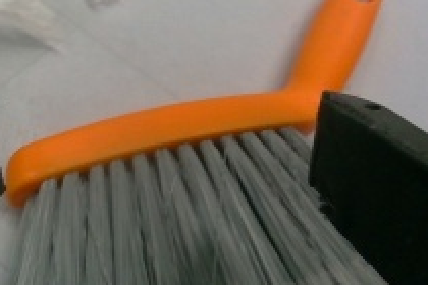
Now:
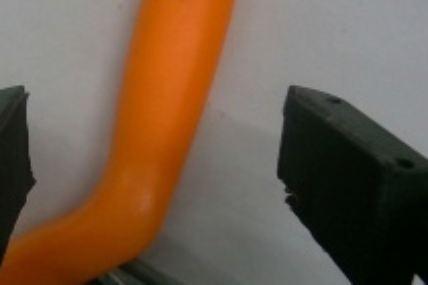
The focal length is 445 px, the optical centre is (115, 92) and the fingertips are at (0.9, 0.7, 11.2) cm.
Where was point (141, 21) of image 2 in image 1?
[315, 21]
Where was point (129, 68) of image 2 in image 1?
[306, 41]
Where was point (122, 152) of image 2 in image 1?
[300, 74]
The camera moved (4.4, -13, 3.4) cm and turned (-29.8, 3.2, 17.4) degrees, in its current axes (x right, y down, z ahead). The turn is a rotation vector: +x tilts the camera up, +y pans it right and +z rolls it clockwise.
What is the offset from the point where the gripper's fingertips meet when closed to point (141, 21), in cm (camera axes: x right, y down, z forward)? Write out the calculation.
Match in image 1: (315, 21)
Lens distortion: small
Without the rotation = (315, 21) rotated by (29.8, -3.2, -17.4) degrees = (262, -336)
Parallax in y = -336 - 21 = -357 px
Pixels from centre = -336 - 92 = -428 px
Depth = (focal length · move down - pixels from centre · move ahead) / parallax = (445 · (-13) - (-428) · 3.4) / (-357) = (-5785 - (-1455.2)) / (-357) = -4329.8 / (-357) = 12.1 cm
Right of the camera = (x - centre x) · depth / focal length = (141 - 115) · 12.1 / 445 = 0.7 cm
Down from the camera = (y - centre y) · depth / focal length = (21 - 92) · 12.1 / 445 = -1.9 cm
From the fingertips = (right, down, depth) - fingertips = (0.7, -1.9, 12.1) - (0.9, 0.7, 11.2) = (-0.2, -2.6, 0.9) cm
Between the fingers? no
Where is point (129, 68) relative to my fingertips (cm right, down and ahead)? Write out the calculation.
Match in image 1: (306, 41)
Lens distortion: small
Without the rotation = (306, 41) rotated by (29.8, -3.2, -17.4) degrees = (254, -299)
Parallax in y = -299 - 68 = -367 px
Pixels from centre = -299 - 92 = -391 px
Depth = (focal length · move down - pixels from centre · move ahead) / parallax = (445 · (-13) - (-391) · 3.4) / (-367) = (-5785 - (-1329.4)) / (-367) = -4455.6 / (-367) = 12.1 cm
Right of the camera = (x - centre x) · depth / focal length = (129 - 115) · 12.1 / 445 = 0.4 cm
Down from the camera = (y - centre y) · depth / focal length = (68 - 92) · 12.1 / 445 = -0.7 cm
From the fingertips = (right, down, depth) - fingertips = (0.4, -0.7, 12.1) - (0.9, 0.7, 11.2) = (-0.5, -1.4, 0.9) cm
Between the fingers? maybe
